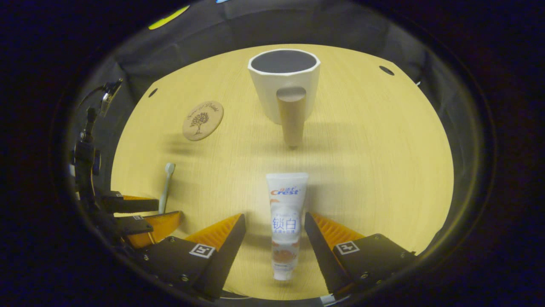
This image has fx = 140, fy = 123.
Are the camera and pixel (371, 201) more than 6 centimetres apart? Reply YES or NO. YES
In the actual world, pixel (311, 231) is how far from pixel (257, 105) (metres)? 0.213 metres
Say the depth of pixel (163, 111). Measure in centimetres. 25.3 centimetres
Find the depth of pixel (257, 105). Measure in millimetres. 205 millimetres
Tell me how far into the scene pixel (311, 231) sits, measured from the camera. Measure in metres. 0.121 metres
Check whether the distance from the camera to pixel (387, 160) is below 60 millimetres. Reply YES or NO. NO
